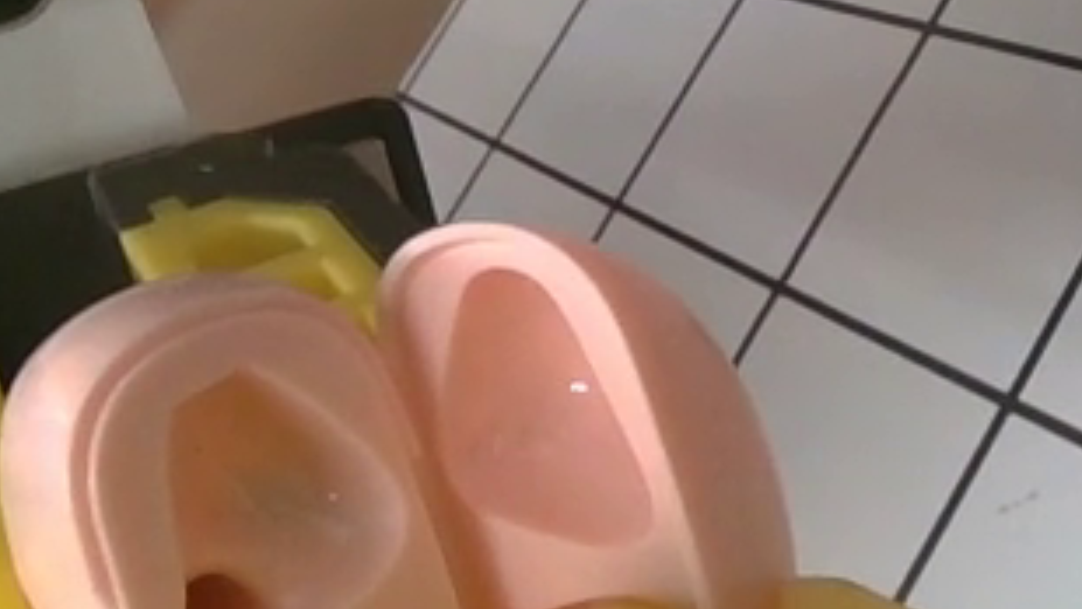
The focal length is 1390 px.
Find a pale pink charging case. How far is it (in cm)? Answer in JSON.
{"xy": [278, 516], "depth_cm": 8.5}
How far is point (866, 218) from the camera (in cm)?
44.2
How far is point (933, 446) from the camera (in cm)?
38.3
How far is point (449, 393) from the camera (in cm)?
8.7
